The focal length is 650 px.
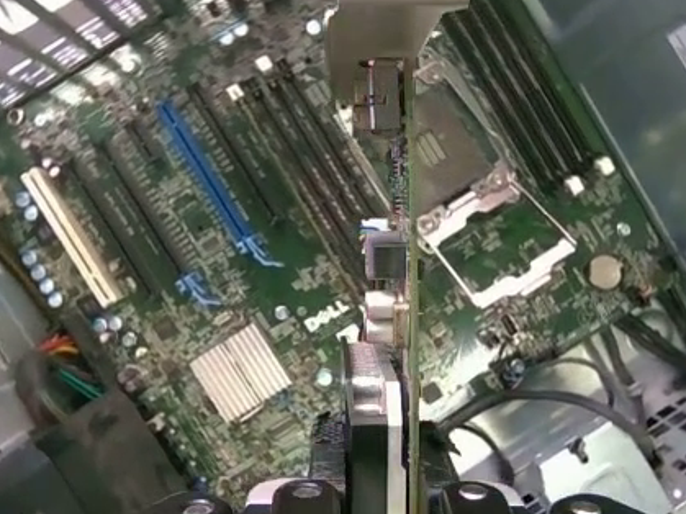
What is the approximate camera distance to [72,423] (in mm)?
288

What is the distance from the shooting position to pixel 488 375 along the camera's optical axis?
377 millimetres

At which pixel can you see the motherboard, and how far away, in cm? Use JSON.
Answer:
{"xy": [287, 259], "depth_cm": 37.1}

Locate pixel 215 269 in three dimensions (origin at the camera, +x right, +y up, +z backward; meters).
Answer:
(-0.073, -0.007, -0.371)

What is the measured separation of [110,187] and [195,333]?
96 millimetres

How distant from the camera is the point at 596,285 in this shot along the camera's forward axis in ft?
1.215

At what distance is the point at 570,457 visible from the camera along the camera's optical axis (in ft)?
0.979

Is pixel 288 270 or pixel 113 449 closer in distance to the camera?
pixel 113 449

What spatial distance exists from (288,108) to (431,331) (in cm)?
15.2

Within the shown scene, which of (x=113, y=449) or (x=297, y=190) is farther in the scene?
(x=297, y=190)

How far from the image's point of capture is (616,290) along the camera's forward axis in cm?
37.6

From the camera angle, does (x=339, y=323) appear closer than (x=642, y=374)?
Yes

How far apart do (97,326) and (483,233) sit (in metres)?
0.226

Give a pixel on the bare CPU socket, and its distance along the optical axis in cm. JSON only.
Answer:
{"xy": [452, 153], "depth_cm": 36.9}

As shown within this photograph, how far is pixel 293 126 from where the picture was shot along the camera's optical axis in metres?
0.367

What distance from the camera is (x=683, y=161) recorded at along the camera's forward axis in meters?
0.309

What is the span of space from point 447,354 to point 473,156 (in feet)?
0.379

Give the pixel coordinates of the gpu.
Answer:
[392, 341]

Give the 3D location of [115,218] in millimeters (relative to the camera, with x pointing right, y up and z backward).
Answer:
(-130, 22, -369)

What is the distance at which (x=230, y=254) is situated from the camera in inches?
14.59
